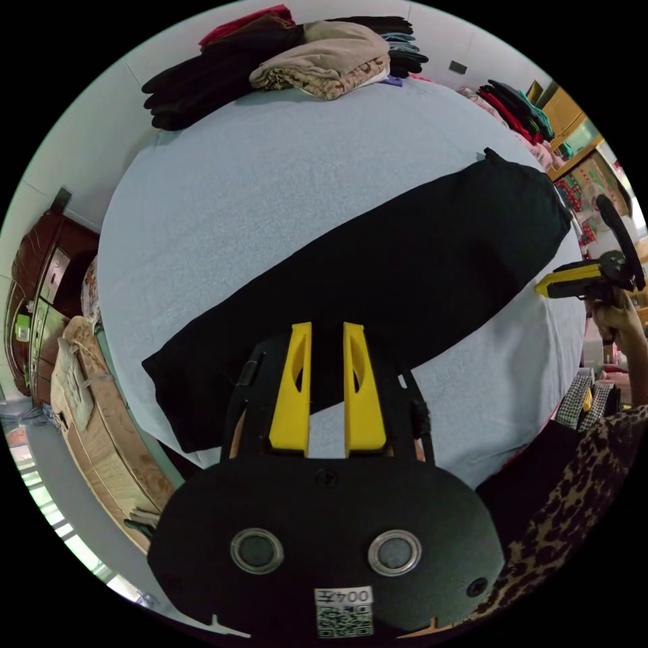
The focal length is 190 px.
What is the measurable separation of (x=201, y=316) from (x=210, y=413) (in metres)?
0.12

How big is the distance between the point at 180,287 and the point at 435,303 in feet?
0.99

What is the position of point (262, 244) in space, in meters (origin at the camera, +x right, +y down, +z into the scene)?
(-0.072, -0.097, 0.198)

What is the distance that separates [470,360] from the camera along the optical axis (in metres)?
0.17

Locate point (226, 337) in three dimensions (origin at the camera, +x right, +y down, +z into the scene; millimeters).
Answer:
(-107, 8, 190)

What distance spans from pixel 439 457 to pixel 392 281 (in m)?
0.21

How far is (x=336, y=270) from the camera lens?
0.18 meters

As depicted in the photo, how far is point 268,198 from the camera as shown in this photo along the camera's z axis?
20.3cm

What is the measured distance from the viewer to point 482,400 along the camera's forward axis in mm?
167

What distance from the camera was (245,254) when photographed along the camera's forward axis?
19.9cm

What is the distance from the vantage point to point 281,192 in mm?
203

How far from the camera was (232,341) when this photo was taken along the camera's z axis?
189mm

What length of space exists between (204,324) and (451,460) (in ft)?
1.10

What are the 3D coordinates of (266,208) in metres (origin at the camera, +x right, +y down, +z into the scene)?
(-0.073, -0.151, 0.202)

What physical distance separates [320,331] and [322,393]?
60mm

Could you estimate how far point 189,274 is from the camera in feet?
0.66

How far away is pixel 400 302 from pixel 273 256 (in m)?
0.14

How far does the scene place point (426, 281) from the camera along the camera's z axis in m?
0.17
